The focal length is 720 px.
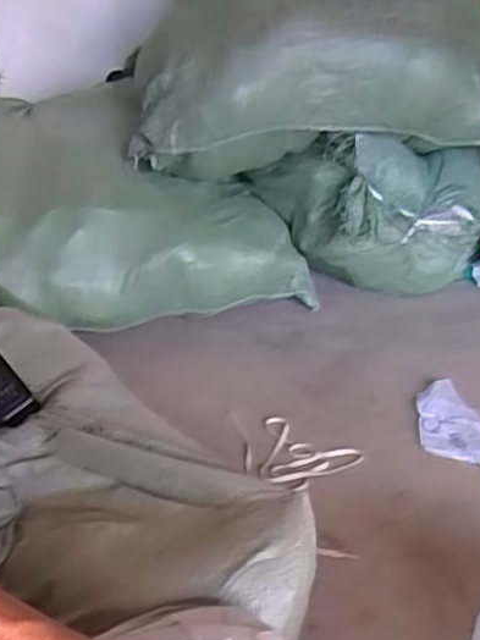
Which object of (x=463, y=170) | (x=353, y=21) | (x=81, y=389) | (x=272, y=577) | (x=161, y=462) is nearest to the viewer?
(x=272, y=577)

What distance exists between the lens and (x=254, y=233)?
1429mm

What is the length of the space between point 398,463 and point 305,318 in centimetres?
47.9

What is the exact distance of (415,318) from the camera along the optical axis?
1.464 meters

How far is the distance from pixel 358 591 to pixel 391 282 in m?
0.804

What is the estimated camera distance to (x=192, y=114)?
1436mm

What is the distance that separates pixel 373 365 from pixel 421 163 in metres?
0.498

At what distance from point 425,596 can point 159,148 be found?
3.192 feet

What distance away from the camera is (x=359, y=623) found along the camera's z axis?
2.713 ft

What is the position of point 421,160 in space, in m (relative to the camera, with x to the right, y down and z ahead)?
(0.387, -0.335, 1.538)

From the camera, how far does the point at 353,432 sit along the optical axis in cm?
113.9

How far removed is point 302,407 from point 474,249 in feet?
1.867

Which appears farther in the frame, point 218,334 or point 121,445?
point 218,334

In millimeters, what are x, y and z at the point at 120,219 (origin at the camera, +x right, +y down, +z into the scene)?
(-227, -190, 1381)

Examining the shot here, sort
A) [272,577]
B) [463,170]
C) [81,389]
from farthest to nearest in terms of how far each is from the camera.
[463,170], [81,389], [272,577]

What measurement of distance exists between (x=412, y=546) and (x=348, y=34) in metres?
0.950

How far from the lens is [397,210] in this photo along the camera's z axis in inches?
56.15

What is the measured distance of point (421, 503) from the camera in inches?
39.20

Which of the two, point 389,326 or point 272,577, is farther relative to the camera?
point 389,326

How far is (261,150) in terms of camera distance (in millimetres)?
1460

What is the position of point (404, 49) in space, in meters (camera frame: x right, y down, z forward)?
(0.317, -0.515, 1.406)

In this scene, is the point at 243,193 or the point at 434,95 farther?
the point at 243,193

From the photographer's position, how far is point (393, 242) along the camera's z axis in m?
1.467
